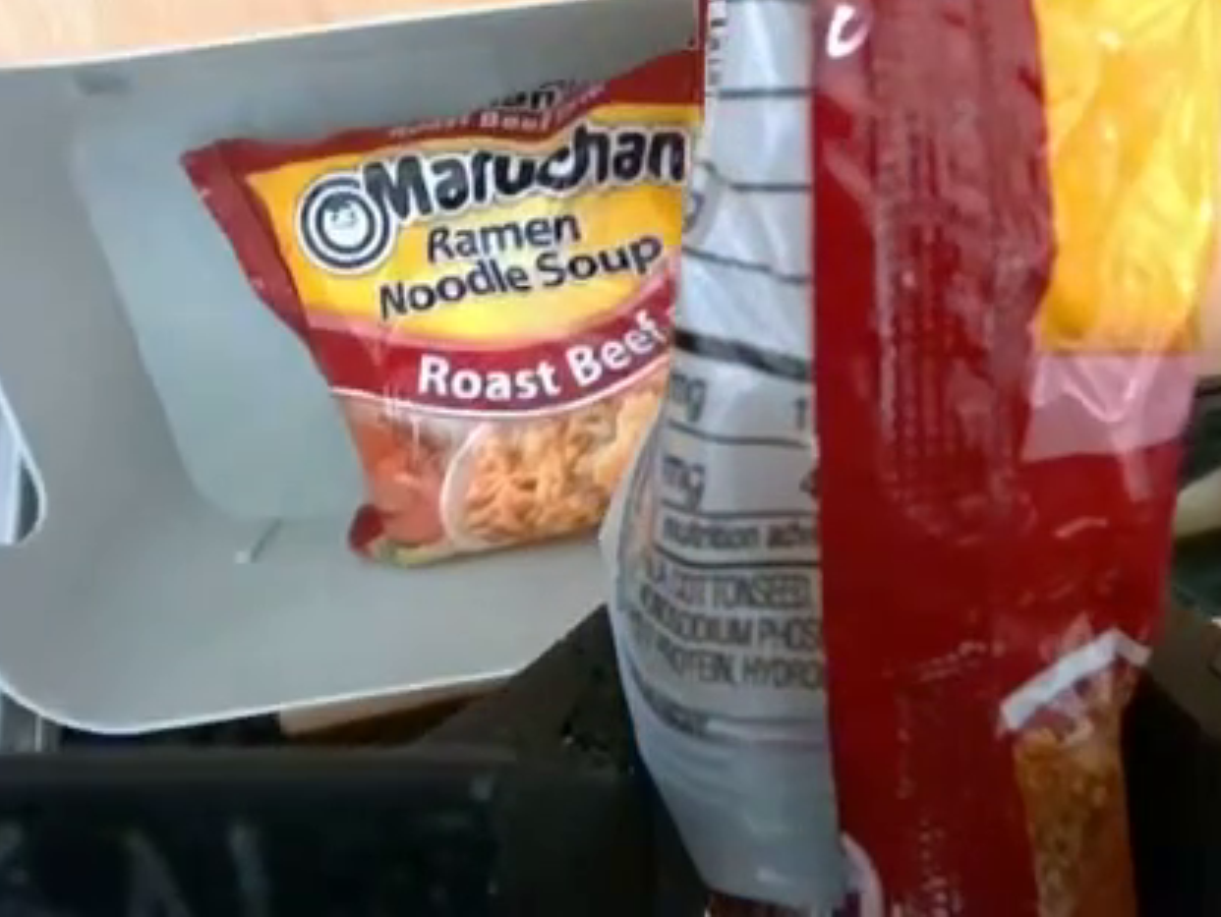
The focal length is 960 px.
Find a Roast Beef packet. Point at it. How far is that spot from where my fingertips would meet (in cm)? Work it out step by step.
Where the fingertips would meet: at (849, 555), depth ≈ 10.9 cm
Roast Beef packet: at (502, 299), depth ≈ 21.8 cm
Forward = object depth − fingertip depth = 21.8 − 10.9 = 10.9 cm
Right of the fingertips ≈ -6.8 cm
Down from the fingertips ≈ -4.0 cm
Straight-line distance = √(forward² + right² + down²) = √(10.9² + (-6.8)² + (-4.0)²) = 13.5 cm
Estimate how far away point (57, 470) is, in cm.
22.5
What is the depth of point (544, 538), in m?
0.24
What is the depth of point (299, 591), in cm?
24.7
